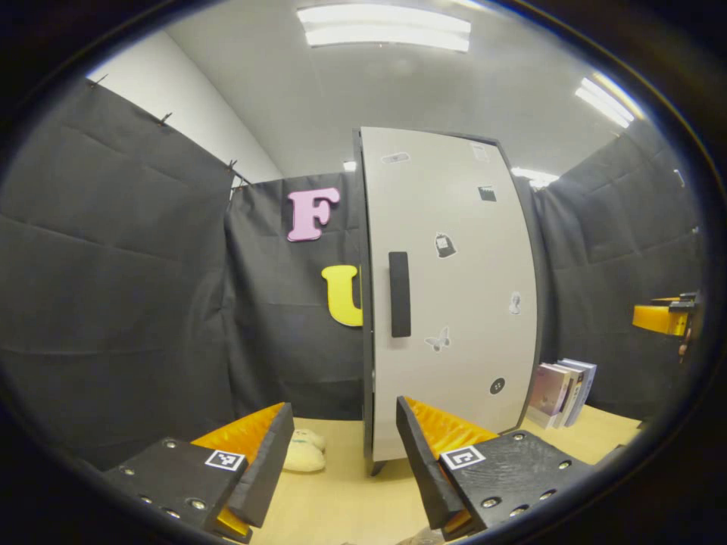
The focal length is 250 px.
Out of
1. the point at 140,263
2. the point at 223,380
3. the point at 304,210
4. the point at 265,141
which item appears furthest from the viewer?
the point at 265,141

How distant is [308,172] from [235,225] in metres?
2.26

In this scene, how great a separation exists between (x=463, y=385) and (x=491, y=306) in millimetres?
186

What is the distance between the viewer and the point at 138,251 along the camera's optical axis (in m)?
0.59

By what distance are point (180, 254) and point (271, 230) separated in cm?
51.0

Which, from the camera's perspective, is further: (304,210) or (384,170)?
(304,210)

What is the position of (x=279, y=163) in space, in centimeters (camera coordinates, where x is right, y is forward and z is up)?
(-107.1, 275.2, 165.0)

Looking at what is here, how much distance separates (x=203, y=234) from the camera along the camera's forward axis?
0.98 meters

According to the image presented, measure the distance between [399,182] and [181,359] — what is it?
1.02 metres

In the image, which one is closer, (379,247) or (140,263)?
(379,247)

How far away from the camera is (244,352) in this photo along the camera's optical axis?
0.97 m

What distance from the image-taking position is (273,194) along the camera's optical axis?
4.227 feet

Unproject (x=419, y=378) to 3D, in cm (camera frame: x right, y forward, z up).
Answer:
(11.2, 41.2, -22.5)

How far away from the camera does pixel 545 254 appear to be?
3.612 feet

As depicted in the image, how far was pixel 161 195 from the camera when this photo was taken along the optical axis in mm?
705

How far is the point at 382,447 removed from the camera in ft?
1.24

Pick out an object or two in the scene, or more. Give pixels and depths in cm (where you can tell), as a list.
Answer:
- light wooden table (339, 499)
- pale cabinet door (453, 303): 43.9 cm

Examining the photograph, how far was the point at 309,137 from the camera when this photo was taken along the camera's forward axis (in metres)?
2.30
